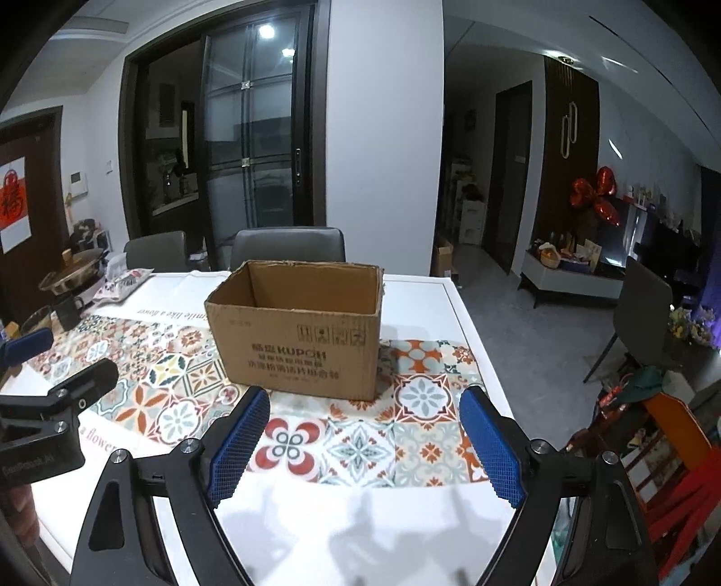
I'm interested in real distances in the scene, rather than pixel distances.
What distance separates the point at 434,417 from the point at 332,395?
0.485 ft

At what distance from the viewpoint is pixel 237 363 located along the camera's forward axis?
36.9cm

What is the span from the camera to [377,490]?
0.883 feet

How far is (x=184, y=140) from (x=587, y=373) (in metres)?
4.710

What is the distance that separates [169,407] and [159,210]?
222.3cm

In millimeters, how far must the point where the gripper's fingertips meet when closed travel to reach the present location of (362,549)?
221

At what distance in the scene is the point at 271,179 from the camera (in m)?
1.415

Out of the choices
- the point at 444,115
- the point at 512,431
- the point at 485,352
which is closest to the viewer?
the point at 512,431

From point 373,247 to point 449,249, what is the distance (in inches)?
17.18

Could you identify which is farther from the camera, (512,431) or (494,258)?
(494,258)

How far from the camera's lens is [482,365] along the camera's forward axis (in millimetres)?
447

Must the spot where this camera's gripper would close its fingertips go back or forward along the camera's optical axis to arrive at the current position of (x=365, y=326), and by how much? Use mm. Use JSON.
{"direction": "forward", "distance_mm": 180}

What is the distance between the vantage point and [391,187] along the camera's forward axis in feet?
4.348

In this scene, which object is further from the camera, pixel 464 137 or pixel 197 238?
pixel 464 137

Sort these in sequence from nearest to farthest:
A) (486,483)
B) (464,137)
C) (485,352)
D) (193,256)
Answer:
(486,483) < (485,352) < (193,256) < (464,137)

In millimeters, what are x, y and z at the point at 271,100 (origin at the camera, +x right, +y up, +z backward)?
(-520, 1176, -1166)

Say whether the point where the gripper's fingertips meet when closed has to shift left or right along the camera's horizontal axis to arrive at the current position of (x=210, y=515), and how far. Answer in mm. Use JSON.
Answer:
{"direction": "left", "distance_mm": 38}

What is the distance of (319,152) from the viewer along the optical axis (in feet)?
4.074

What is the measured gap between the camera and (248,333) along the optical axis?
334mm

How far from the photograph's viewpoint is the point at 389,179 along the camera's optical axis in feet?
4.281

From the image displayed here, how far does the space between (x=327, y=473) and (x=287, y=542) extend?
0.331 ft

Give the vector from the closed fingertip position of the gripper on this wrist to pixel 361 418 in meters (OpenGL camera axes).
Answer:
(-0.005, -0.110, -0.232)

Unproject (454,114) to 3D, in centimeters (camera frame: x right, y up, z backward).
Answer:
(142.4, 311.8, -344.0)

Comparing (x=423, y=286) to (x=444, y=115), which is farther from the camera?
(x=444, y=115)

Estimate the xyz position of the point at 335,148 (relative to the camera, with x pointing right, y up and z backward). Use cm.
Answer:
(-14.5, 81.8, -122.9)

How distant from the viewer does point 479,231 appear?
3320 mm

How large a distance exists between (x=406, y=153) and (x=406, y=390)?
1233 millimetres
